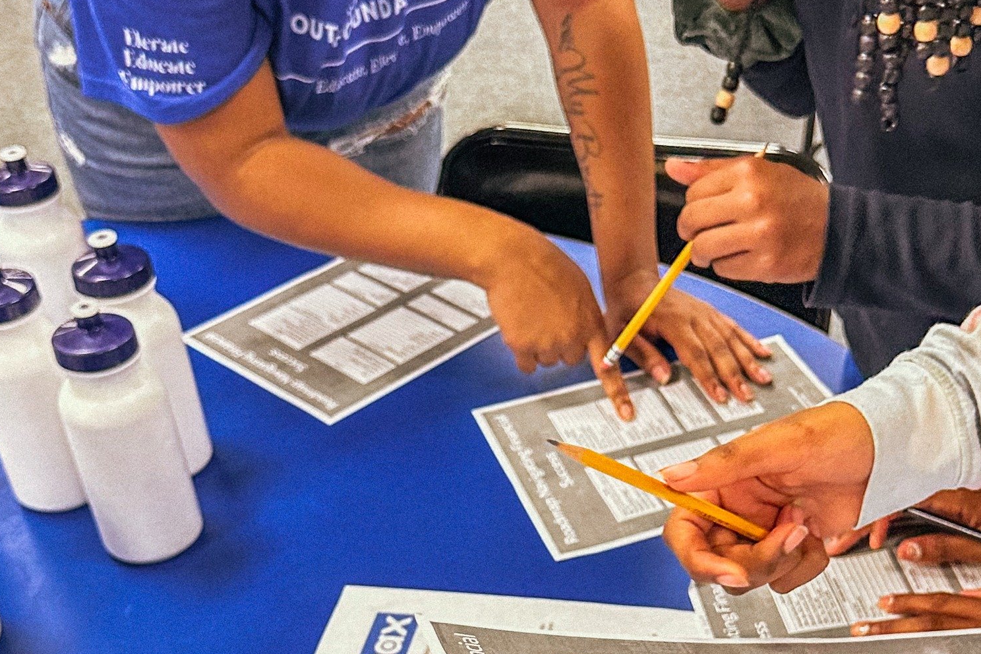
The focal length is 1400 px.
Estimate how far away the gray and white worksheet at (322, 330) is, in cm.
142.1
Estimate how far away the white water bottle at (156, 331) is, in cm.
118.2
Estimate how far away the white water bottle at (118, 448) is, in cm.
109.2
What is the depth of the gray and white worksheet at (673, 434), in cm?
128.1
